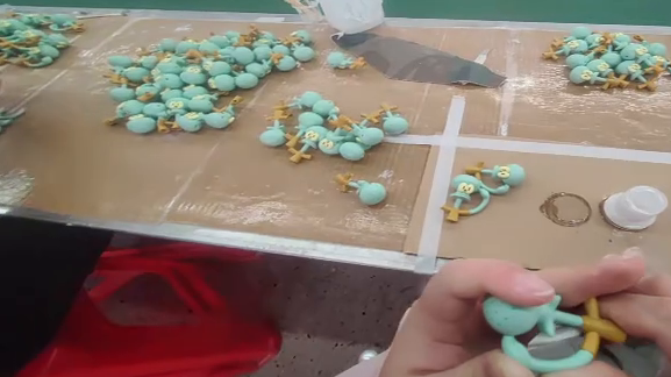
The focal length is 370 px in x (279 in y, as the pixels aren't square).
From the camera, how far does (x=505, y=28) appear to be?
0.43 metres

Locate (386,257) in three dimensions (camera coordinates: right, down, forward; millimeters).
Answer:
(43, 75, 324)

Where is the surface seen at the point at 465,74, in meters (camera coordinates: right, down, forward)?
(0.146, -0.175, 0.392)

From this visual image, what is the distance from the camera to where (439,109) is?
0.38 metres

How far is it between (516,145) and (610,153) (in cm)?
8.7

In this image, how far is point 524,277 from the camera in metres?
0.12

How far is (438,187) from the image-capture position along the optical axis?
333 millimetres

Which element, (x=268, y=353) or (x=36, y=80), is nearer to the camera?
(x=36, y=80)

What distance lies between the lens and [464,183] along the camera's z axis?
0.30m

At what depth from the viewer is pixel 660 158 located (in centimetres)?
26.7

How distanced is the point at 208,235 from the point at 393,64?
30.8cm

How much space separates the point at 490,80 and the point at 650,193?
0.773 feet

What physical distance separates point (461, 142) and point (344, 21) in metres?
0.29

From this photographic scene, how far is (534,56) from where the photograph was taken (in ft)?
1.25

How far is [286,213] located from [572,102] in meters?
0.33

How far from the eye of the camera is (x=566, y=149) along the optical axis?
0.30m

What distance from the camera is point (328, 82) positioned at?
1.494ft

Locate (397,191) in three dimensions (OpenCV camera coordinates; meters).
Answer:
(0.057, 0.005, 0.349)

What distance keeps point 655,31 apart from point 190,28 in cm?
66.0
